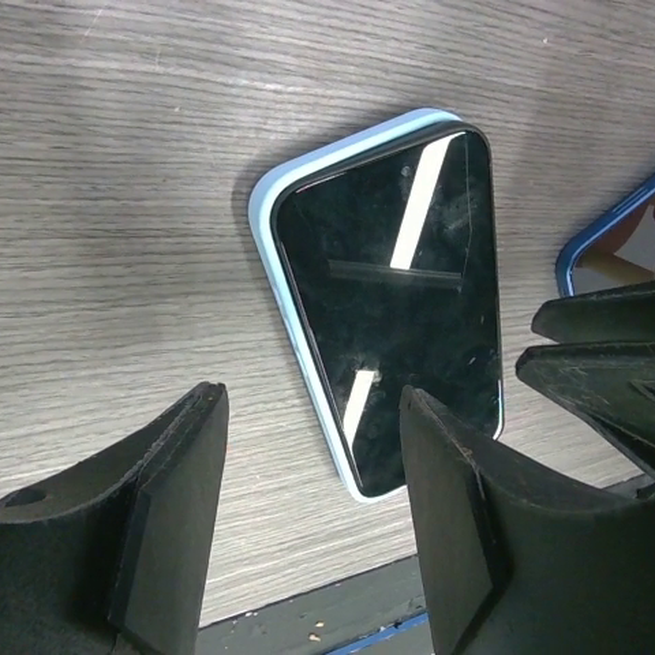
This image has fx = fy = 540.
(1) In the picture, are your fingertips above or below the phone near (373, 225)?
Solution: below
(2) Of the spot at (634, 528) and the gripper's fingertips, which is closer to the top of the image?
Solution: the gripper's fingertips
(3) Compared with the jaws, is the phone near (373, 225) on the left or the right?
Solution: right
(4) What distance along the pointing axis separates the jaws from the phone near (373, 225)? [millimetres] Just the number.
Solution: 49
